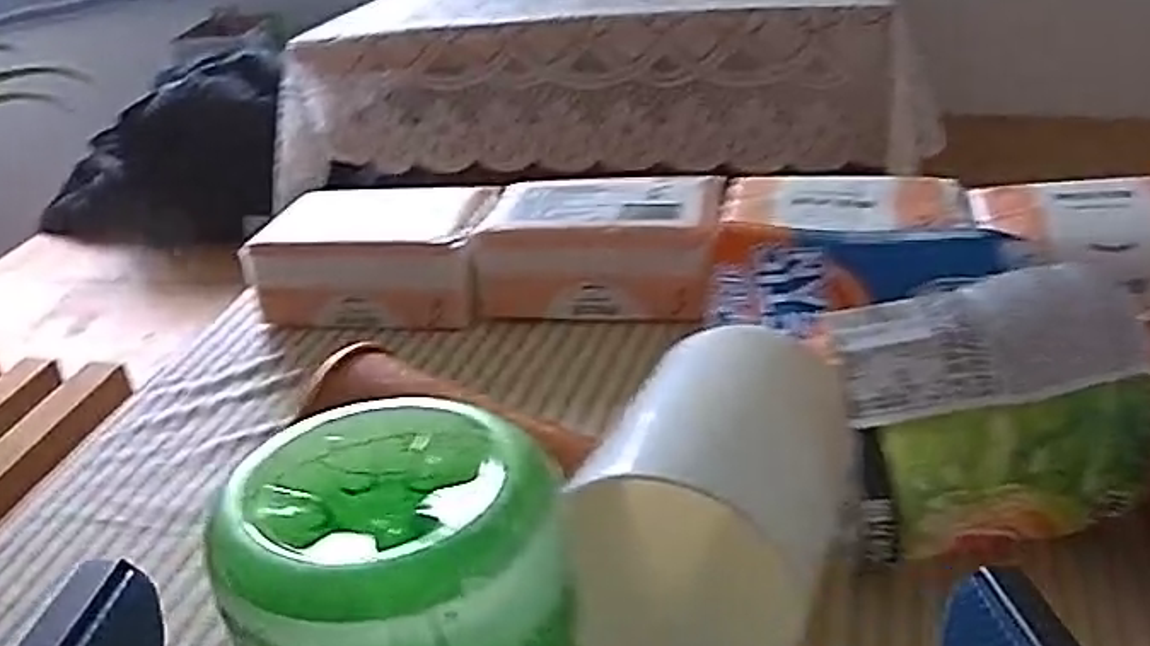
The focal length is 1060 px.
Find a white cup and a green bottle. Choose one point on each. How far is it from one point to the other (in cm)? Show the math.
White cup: at (698, 524), depth ~ 24.7 cm
Green bottle: at (386, 546), depth ~ 16.6 cm
Gap in the image plane ~ 6.4 cm
Depth gap = 24.7 - 16.6 = 8.1 cm
Distance = sqrt(gap in the image plane**2 + depth gap**2) = sqrt(6.4**2 + 8.1**2) = 10.3 cm
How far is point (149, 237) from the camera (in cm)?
158.5
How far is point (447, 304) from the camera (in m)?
0.493
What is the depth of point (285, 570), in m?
0.162
